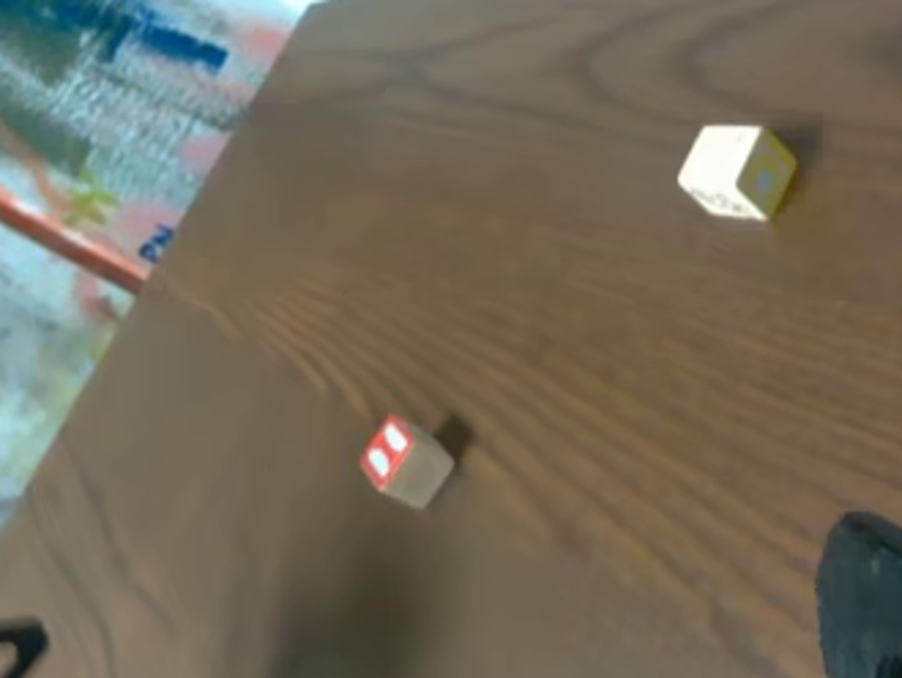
In this image, how far are the gripper's fingertips from the block at (742, 168) (centimetres)?
=> about 31.4 centimeters
